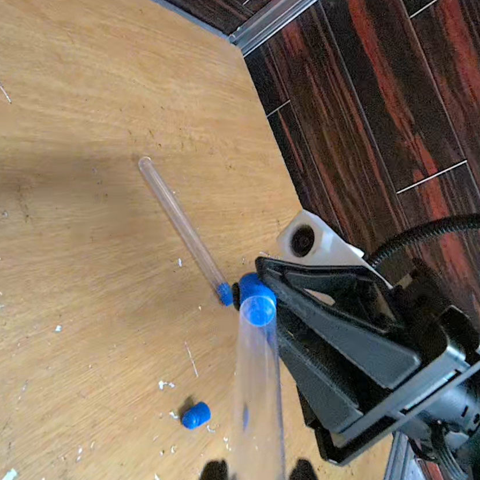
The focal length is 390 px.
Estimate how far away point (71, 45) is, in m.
0.354
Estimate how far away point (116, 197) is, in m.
0.337
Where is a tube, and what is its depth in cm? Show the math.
Position in the image: (162, 192)
Edges: (141, 157), (231, 304)
Size in the image = sqrt((231 - 141)^2 + (304 - 157)^2) = 172 px
True size: about 16.4 cm
Depth = focal length * true size / size in the image = 390 * 16.4 / 172 = 37.2 cm
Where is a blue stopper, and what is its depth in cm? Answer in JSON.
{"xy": [255, 290], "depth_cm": 16.7}
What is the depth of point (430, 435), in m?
0.202
